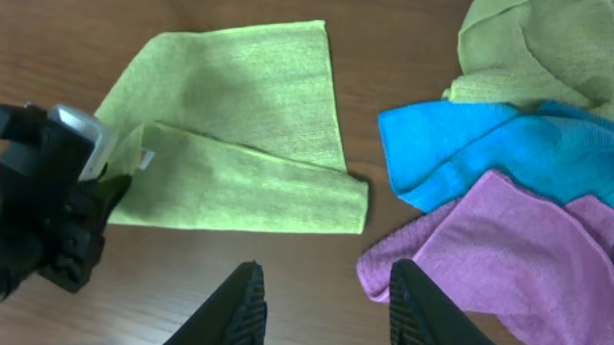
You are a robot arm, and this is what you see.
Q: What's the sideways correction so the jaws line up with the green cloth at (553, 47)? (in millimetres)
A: right: 211
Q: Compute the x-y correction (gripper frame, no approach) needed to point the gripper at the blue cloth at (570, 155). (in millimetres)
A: right: 215, down: 101
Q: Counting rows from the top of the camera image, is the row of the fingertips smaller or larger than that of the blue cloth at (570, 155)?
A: larger
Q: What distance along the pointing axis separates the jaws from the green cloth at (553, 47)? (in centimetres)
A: 32.4
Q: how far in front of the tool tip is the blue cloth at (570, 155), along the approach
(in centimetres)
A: 26.3
